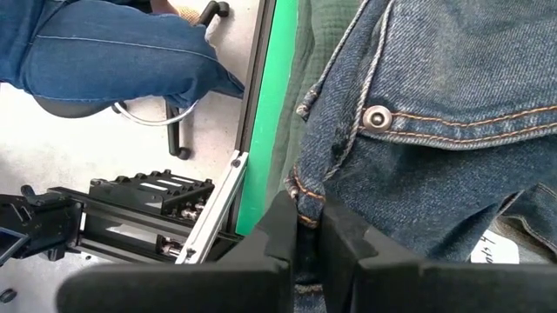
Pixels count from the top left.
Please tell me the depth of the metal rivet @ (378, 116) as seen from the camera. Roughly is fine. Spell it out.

Ten centimetres

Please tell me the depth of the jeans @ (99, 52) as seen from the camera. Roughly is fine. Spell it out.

Sixty-four centimetres

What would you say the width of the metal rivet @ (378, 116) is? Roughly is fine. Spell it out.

One centimetre

